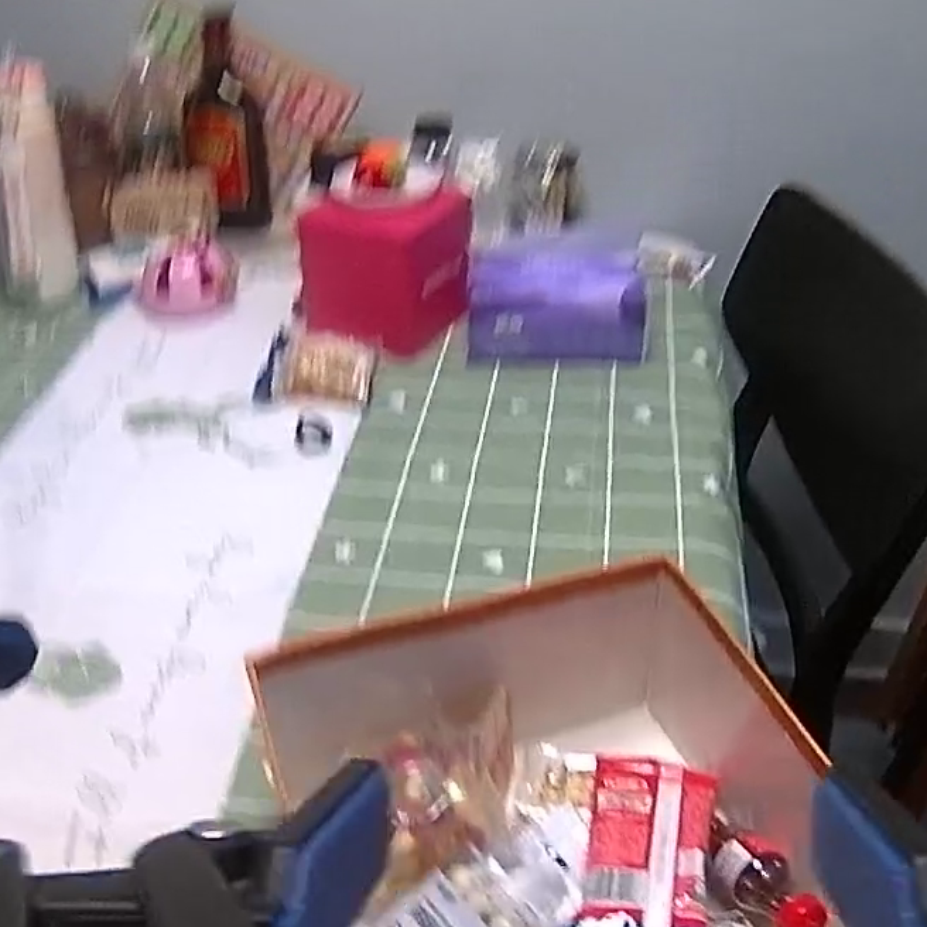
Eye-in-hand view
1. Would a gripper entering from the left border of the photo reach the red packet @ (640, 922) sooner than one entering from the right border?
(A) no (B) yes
A
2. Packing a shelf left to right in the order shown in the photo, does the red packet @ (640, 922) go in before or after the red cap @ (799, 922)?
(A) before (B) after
A
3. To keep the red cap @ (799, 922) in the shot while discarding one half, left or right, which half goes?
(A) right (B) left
B
